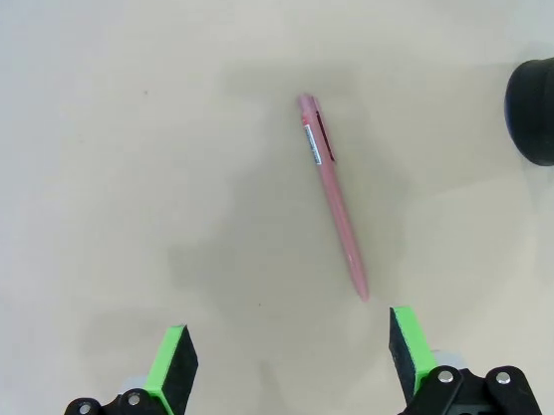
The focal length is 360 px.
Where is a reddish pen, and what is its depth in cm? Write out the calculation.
Location: (333, 196)
Endpoints: (304, 93), (366, 299)
Size in the image = √((366 - 304)² + (299 - 93)²) = 215 px
Actual size ≈ 14.5 cm
Distance from the camera = focal length · actual size / size in the image = 360 · 14.5 / 215 = 24.3 cm
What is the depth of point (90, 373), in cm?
26.4
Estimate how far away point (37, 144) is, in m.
0.220
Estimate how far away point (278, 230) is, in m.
0.237
